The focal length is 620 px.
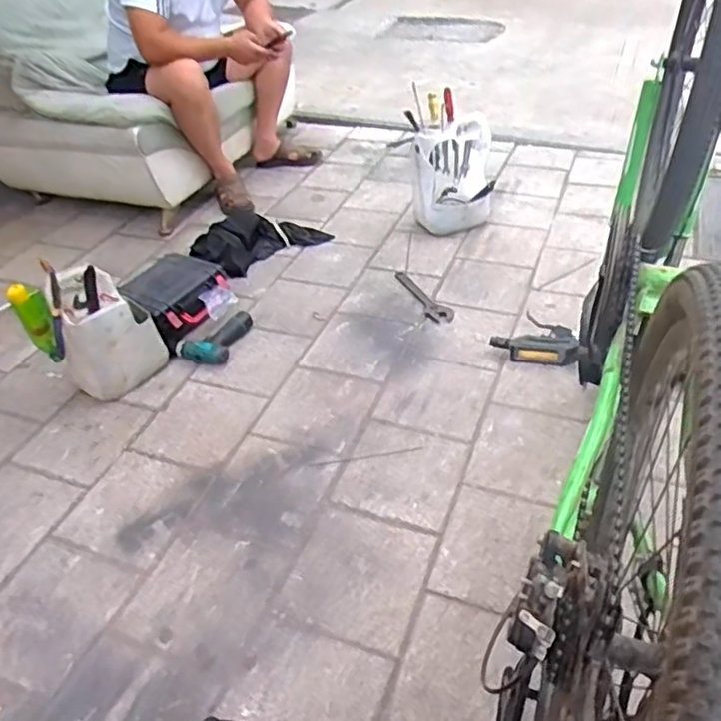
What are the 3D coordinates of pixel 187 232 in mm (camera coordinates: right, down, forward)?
(-627, -464, 2258)

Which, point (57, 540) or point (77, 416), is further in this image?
point (77, 416)

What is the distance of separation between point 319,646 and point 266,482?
0.37 metres

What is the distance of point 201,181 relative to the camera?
2.33 meters

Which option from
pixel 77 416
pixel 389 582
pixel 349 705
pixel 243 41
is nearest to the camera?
pixel 349 705

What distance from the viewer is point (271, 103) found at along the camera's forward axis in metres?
2.26

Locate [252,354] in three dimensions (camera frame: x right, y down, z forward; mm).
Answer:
(-282, -17, 1626)

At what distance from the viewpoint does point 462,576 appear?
1.10 meters

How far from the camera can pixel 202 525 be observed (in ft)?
4.02

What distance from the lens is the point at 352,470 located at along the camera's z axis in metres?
1.31

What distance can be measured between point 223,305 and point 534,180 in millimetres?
1265

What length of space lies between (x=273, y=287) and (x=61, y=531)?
0.95 meters

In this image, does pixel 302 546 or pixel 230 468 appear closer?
pixel 302 546

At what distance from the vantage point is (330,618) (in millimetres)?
1064

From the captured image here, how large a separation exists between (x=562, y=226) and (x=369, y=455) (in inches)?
44.25

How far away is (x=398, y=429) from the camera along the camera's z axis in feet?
4.54

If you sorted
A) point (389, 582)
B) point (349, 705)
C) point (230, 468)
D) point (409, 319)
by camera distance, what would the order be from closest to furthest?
point (349, 705), point (389, 582), point (230, 468), point (409, 319)

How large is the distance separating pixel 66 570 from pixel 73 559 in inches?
0.91

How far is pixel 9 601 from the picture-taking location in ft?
3.62

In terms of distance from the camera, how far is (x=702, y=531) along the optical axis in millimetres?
271

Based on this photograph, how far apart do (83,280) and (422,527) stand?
2.981ft

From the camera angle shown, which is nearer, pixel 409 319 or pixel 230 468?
pixel 230 468

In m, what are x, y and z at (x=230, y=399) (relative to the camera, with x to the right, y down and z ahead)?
(-0.316, 0.096, 1.513)
